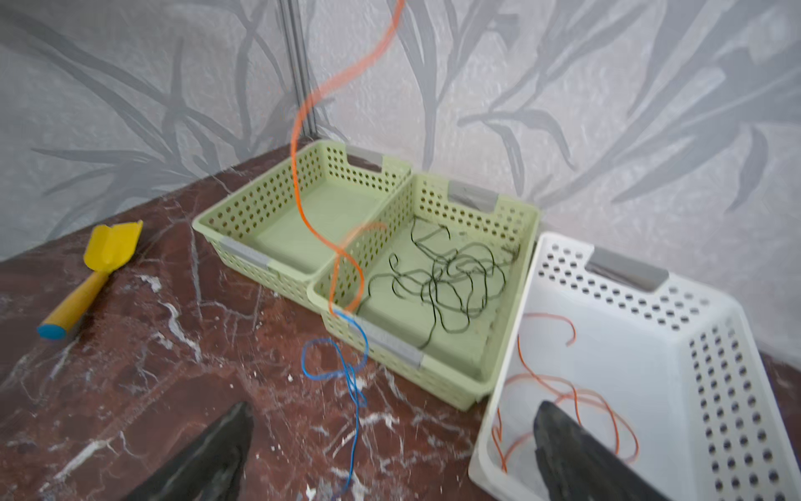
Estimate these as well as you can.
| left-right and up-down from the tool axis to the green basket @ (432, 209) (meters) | 0.069 right, 0.074 down |
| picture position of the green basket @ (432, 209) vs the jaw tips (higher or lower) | higher |
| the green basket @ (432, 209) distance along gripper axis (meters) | 0.423 |
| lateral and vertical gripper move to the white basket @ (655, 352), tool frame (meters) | 0.331 right, 0.175 down |
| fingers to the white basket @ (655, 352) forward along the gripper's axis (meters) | 0.205 |
